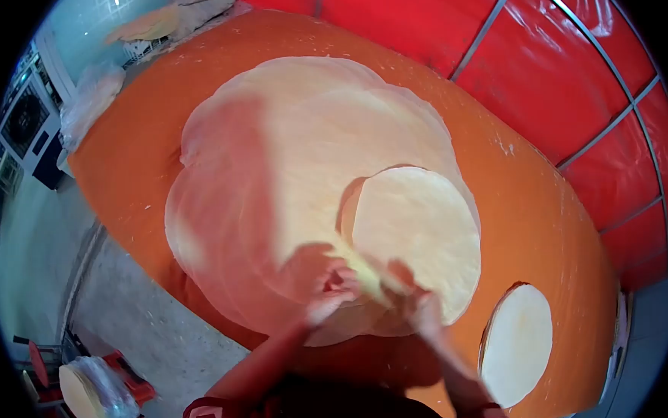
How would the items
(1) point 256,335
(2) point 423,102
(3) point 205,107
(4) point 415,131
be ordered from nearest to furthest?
(1) point 256,335
(3) point 205,107
(4) point 415,131
(2) point 423,102

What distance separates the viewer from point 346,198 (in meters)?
0.505

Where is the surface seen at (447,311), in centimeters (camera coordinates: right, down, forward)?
(26.1, 23.1, 44.9)

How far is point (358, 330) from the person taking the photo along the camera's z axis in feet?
1.340

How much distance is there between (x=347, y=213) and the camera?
1.554 feet

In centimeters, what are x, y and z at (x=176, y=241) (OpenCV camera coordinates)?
(-32.9, 6.4, 40.2)

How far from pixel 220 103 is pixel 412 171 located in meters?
0.557

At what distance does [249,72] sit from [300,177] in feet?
1.471

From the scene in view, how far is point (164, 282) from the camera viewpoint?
37.5cm

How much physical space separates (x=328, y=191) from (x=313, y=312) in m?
0.286

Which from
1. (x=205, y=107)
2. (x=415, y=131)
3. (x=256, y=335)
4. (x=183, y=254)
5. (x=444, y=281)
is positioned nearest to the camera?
(x=256, y=335)

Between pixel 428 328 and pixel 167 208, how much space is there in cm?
56.4

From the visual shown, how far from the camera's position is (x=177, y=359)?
0.998m

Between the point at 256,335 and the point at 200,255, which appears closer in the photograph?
the point at 256,335

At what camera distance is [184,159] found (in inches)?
18.74

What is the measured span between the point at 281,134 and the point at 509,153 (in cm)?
89.7

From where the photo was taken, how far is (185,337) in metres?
1.013

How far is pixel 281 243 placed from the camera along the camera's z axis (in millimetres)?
449

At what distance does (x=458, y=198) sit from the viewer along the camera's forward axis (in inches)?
21.60

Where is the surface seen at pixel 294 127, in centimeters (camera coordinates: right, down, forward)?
(-10.1, -20.8, 56.0)

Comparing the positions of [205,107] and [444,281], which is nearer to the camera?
[444,281]

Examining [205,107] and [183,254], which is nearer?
[183,254]

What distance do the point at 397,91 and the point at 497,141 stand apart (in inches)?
18.45
